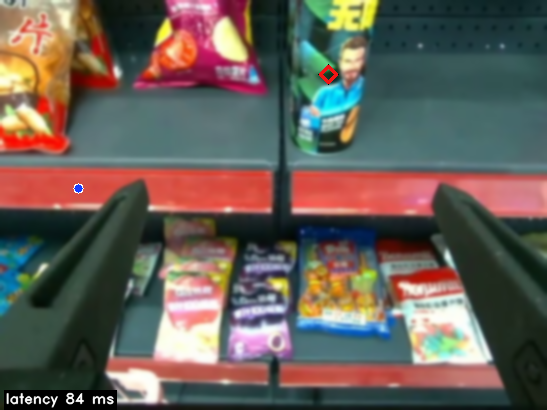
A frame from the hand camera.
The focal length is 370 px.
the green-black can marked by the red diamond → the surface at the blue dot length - 25.8 cm
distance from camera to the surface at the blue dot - 36.0 cm
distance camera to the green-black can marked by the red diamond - 31.6 cm
